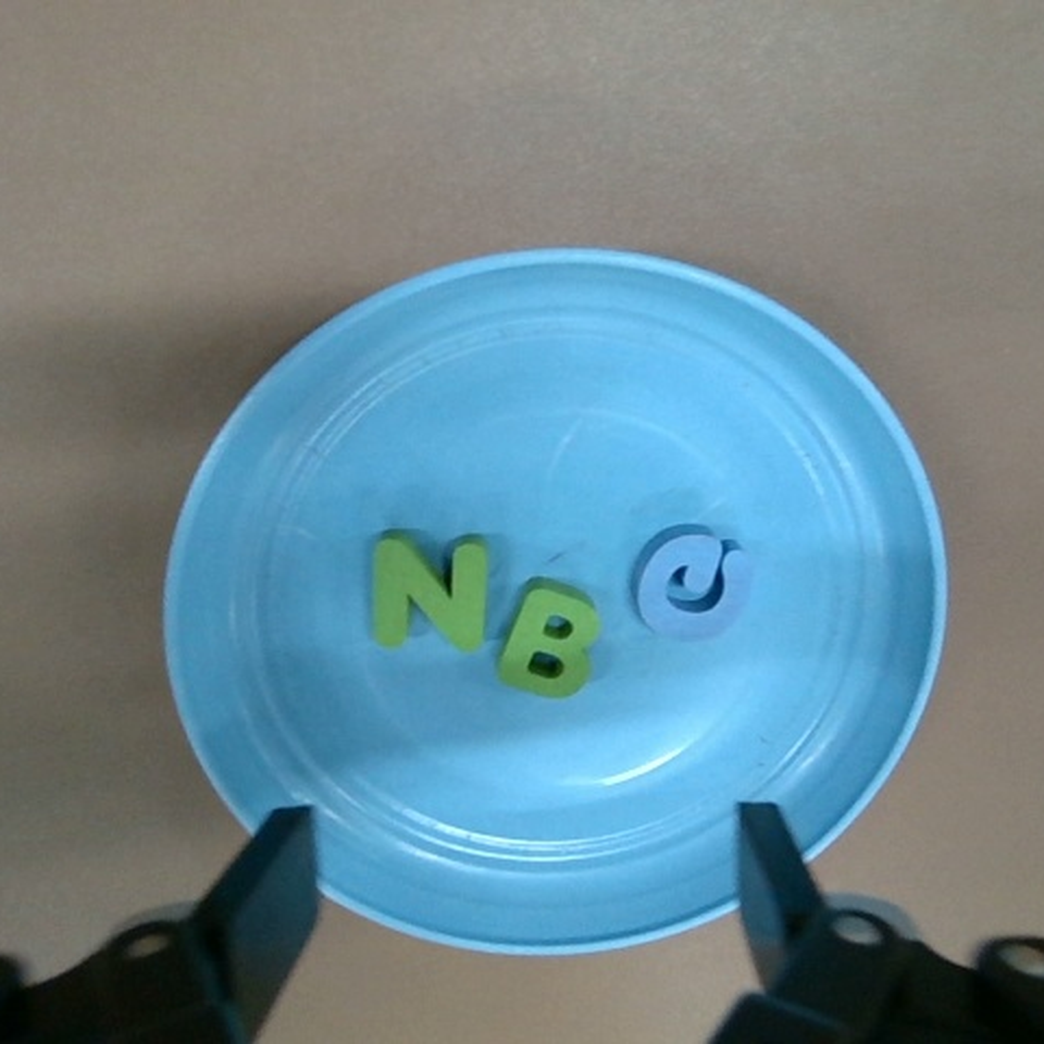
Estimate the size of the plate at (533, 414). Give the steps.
Real size ≈ 19.4 cm
Opposite edges: (164, 602), (945, 602)
Size in pixels = 945 − 164 = 781 px
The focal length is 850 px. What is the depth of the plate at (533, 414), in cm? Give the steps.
Depth = focal length × real size / size in pixels = 850 × 19.4 / 781 = 21.1 cm
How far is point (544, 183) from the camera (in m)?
0.20
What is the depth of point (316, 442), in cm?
20.7
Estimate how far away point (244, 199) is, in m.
0.20
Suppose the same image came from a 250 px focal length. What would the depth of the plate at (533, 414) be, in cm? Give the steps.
Depth = focal length × real size / size in pixels = 250 × 19.4 / 781 = 6.2 cm
